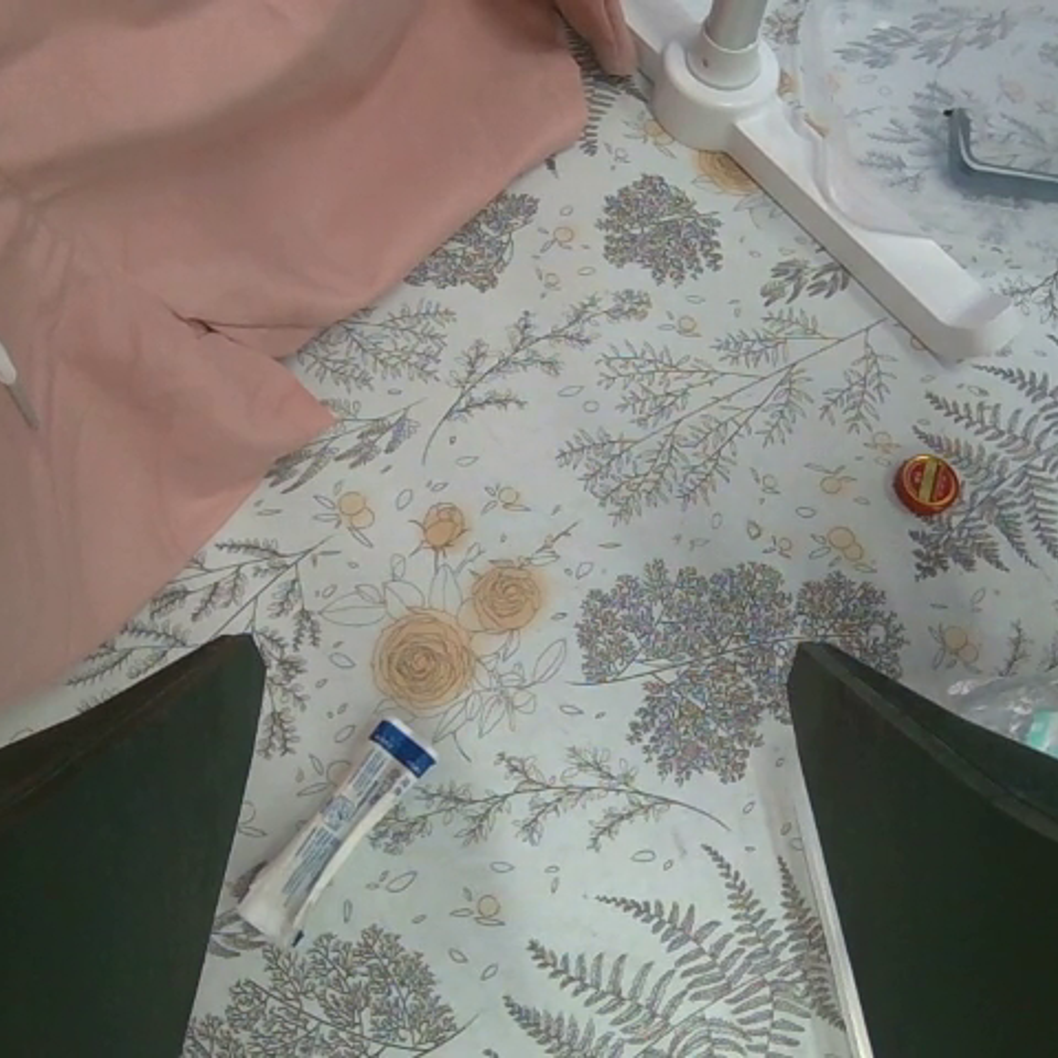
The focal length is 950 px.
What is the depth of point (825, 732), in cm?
13.3
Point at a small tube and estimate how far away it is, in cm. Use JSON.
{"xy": [294, 880], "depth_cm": 32.3}
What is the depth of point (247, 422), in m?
0.345
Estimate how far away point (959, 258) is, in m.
0.451
